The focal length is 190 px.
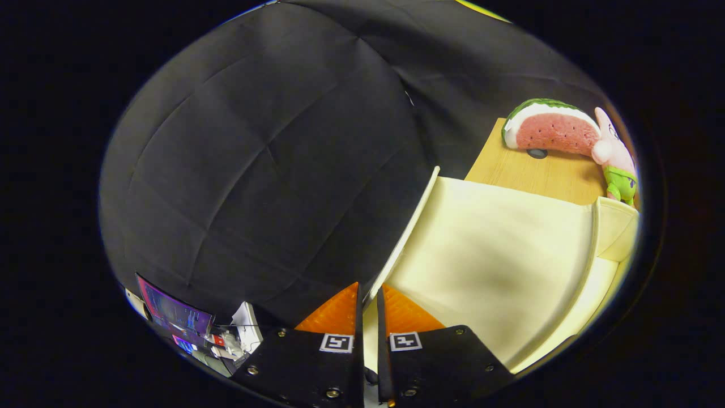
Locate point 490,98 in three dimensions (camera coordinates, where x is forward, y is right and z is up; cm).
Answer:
(39.7, 39.9, 42.3)

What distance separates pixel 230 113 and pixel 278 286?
0.70 metres

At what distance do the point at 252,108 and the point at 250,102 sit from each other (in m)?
0.03

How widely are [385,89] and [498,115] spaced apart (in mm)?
430

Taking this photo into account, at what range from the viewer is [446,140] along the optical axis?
73.1 centimetres

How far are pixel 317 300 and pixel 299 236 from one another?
1.267 feet

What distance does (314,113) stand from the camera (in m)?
0.48

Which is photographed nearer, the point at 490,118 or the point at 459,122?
the point at 490,118

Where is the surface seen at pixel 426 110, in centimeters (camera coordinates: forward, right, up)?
(65.2, 24.2, 48.8)

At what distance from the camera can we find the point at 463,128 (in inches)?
23.93

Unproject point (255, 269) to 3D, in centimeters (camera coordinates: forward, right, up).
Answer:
(53.6, -39.6, -23.3)

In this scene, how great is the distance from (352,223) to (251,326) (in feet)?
2.08

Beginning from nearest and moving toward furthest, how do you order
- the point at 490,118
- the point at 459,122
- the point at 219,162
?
the point at 219,162
the point at 490,118
the point at 459,122

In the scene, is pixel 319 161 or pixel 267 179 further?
pixel 319 161

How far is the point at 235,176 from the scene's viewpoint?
420 mm

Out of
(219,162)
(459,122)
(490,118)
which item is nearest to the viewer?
(219,162)

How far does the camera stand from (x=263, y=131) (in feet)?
1.38

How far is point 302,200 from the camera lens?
559mm

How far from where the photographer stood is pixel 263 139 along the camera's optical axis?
43.1 cm

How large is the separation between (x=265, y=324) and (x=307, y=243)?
19.83 inches

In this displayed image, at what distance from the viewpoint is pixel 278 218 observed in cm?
53.4

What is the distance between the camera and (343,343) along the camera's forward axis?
0.06 m

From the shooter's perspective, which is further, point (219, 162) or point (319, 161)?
point (319, 161)
